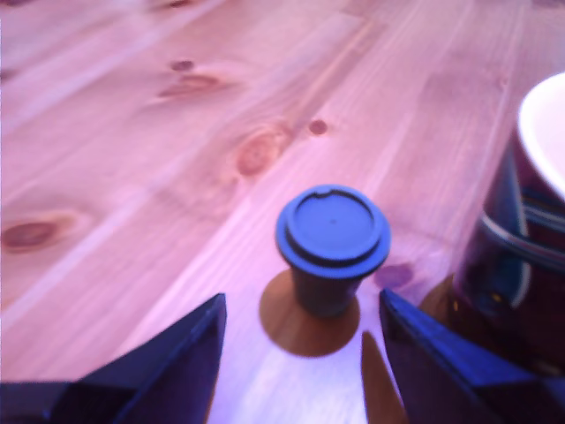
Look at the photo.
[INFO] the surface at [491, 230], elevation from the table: 49 mm
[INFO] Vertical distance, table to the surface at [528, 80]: 0 mm
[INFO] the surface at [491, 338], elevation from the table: 16 mm
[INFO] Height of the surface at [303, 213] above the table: 40 mm
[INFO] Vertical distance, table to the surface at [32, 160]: 0 mm
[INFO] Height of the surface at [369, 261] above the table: 38 mm
